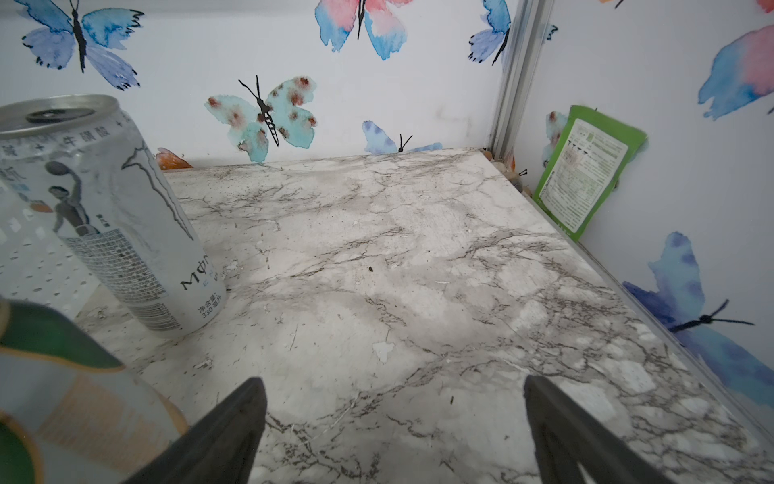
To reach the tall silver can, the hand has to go left.
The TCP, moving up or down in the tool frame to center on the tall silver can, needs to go 60 mm up.
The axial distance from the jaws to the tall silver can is 63 mm.
